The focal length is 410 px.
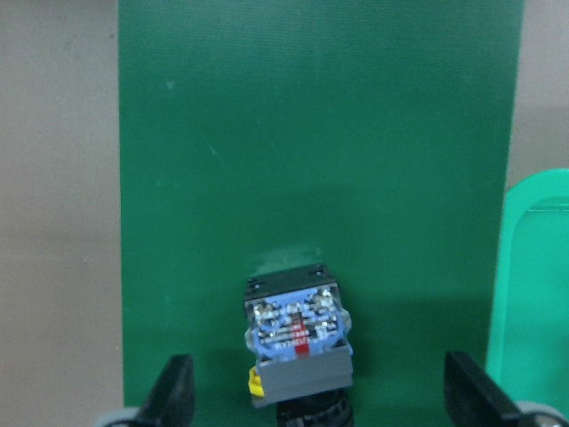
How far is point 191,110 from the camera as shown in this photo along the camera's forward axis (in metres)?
0.148

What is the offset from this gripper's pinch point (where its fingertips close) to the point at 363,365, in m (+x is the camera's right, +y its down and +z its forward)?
(0.019, 0.002, 0.006)

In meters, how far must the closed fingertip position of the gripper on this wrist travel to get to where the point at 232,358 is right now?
0.034

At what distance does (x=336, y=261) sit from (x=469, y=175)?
0.060m

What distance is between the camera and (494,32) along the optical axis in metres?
0.146

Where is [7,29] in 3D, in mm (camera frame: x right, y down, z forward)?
(-146, -93, 210)

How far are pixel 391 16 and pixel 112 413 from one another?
25.3cm

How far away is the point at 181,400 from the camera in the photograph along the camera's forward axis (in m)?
0.129

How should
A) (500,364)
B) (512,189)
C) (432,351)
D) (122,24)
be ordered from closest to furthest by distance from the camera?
(122,24) → (432,351) → (512,189) → (500,364)

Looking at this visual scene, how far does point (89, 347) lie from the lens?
0.235 meters

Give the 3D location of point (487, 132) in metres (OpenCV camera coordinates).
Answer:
(0.073, -0.029, 0.152)

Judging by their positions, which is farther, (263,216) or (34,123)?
(34,123)

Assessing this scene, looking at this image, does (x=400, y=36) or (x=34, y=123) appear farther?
(x=34, y=123)

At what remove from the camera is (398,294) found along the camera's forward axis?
0.161 metres

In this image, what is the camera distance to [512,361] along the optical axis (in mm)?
243

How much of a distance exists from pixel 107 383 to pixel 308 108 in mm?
199

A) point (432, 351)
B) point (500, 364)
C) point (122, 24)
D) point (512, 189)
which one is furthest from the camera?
point (500, 364)

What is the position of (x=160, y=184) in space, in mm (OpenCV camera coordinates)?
(-48, -10, 152)

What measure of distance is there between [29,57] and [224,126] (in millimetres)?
137

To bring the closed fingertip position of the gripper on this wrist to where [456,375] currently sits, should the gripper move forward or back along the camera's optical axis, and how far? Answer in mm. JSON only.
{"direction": "back", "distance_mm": 24}

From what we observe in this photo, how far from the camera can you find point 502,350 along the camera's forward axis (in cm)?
24.1

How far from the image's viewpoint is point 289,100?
149mm

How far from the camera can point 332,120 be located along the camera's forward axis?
0.493ft

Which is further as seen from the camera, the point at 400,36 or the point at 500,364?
the point at 500,364

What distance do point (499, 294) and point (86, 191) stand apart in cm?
22.4

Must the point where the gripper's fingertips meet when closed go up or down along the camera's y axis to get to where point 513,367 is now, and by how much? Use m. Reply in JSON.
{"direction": "down", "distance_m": 0.034}

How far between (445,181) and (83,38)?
7.55 inches
